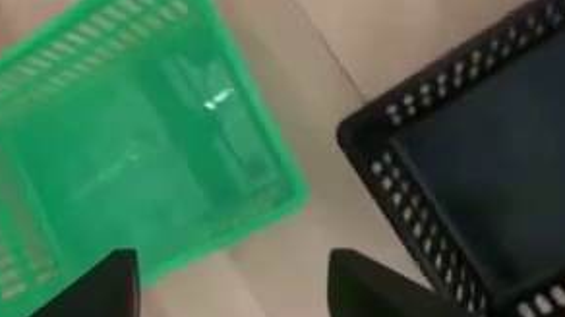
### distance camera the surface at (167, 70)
~29.7 centimeters

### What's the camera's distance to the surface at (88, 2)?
~24.4 centimeters

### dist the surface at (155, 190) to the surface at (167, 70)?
~5.8 centimeters

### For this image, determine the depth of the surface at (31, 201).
~30.3 centimeters

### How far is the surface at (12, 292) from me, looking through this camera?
~26.5 centimeters

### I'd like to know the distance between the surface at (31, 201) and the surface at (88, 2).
~11.5 centimeters

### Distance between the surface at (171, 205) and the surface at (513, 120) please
~15.5 centimeters

